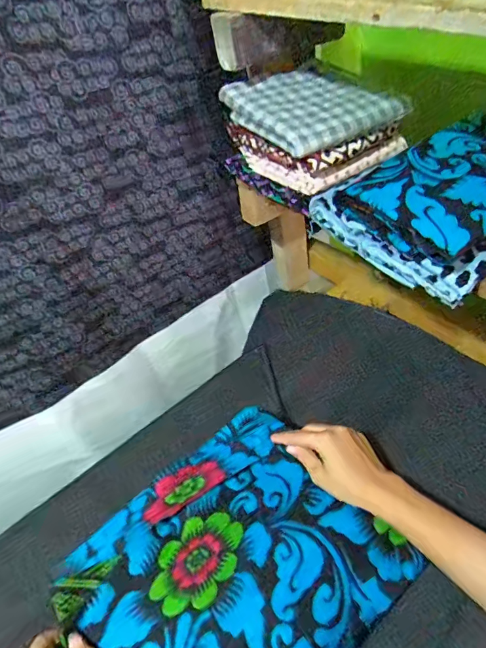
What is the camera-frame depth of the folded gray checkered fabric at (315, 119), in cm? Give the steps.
Opposite edges: (219, 92), (411, 109)
Real size across the line of sight: about 25.0 cm
Size in pixels = sqrt((411 - 219)^2 + (109 - 92)^2) = 193 px
Focal length: about 410 px
Depth = focal length * real size / size in pixels = 410 * 25.0 / 193 = 53.1 cm
